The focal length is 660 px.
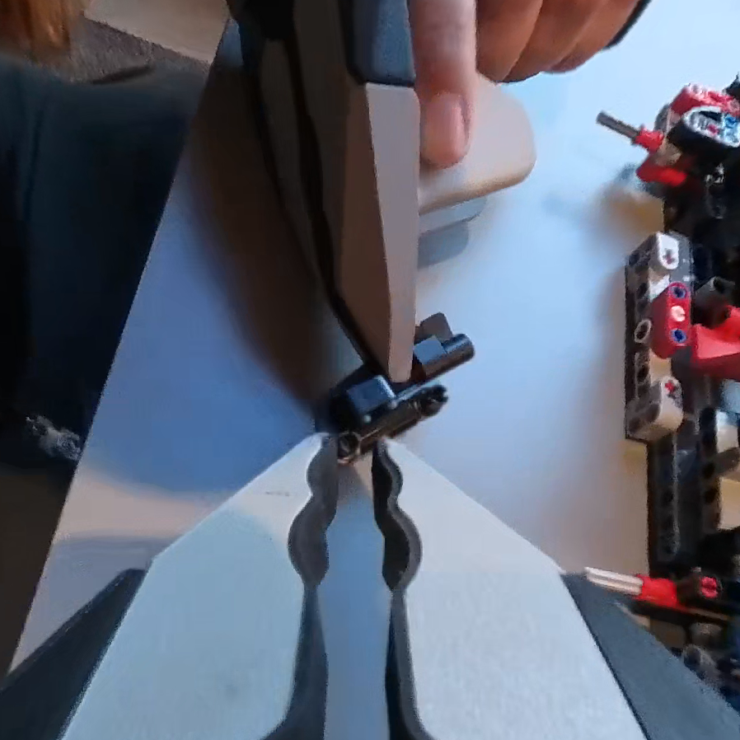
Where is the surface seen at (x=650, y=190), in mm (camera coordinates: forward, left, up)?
(271, -104, 62)

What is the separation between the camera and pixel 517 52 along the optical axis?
21.0cm

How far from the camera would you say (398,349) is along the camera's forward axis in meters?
0.172

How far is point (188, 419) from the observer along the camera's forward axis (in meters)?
0.172

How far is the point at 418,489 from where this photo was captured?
113mm

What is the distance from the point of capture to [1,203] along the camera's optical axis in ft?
0.918

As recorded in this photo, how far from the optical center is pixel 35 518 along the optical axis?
9.64 inches

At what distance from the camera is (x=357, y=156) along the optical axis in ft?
0.538

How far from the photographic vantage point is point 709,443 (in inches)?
8.26

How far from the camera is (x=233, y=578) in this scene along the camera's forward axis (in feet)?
0.294

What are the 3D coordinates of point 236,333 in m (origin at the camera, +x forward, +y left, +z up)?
(0.189, 0.037, 0.008)
